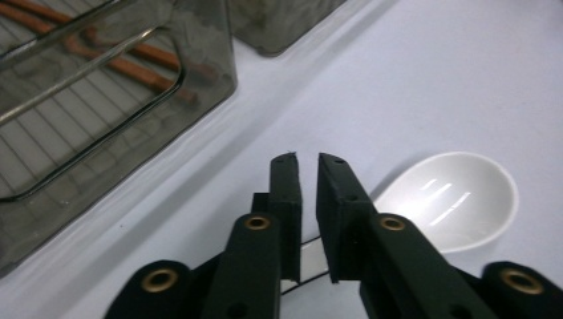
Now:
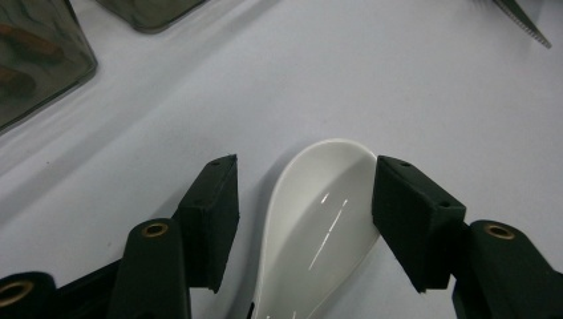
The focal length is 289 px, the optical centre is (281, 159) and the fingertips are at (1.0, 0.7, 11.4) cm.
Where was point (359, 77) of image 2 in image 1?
[450, 88]
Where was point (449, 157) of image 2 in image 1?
[546, 161]
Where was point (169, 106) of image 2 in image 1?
[291, 115]
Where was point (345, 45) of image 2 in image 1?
[436, 60]
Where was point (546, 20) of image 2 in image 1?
out of view
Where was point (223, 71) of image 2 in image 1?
[331, 85]
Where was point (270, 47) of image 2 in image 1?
[368, 64]
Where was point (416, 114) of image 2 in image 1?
[509, 122]
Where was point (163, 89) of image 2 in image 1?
[285, 101]
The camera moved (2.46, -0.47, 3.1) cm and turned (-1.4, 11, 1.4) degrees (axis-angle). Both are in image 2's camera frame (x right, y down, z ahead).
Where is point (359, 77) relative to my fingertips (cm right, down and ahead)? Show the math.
Same point in image 1: (450, 88)
Lens distortion: small, but the parallax is too slight for a reliable depth
Depth ≈ 16.3 cm
Right of the camera = (x − centre x) × depth ÷ focal length = (359 − 281) × 16.3 ÷ 289 = 4.4 cm
Down from the camera = (y − centre y) × depth ÷ focal length = (77 − 159) × 16.3 ÷ 289 = -4.6 cm
Offset = (right, down, depth) − fingertips = (4.4, -4.6, 16.3) − (1.0, 0.7, 11.4) = (3.4, -5.3, 4.9) cm
Between the fingers? no
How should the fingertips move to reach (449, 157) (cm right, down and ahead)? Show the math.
Same point in image 1: (546, 161)
Lens distortion: small
With the camera's turn undone = (546, 161) rotated by (1.4, -11, -1.4) degrees = (458, 149)
Parallax in x = 458 − 449 = 9 px, too small to triangulate
Depth ≈ 14.9 cm
Right of the camera = (x − centre x) × depth ÷ focal length = (449 − 281) × 14.9 ÷ 289 = 8.7 cm
Down from the camera = (y − centre y) × depth ÷ focal length = (157 − 159) × 14.9 ÷ 289 = -0.1 cm
Offset = (right, down, depth) − fingertips = (8.7, -0.1, 14.9) − (1.0, 0.7, 11.4) = (7.7, -0.8, 3.5) cm
Between the fingers? no
